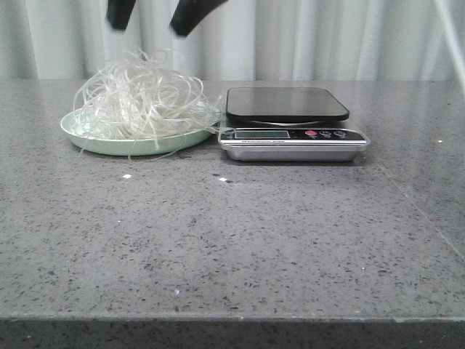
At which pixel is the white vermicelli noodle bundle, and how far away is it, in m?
(124, 99), 0.346 m
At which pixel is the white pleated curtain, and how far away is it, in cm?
(41, 40), 73.5 cm
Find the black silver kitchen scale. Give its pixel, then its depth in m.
(282, 123), 0.379 m
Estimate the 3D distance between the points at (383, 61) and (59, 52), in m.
0.71
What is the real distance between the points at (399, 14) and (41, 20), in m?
0.76
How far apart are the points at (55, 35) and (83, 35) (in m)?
0.07
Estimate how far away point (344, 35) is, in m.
0.79
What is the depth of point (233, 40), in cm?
74.4
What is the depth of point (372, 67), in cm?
75.2
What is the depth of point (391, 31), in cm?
79.8
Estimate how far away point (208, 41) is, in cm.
81.0
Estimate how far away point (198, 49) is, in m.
0.78
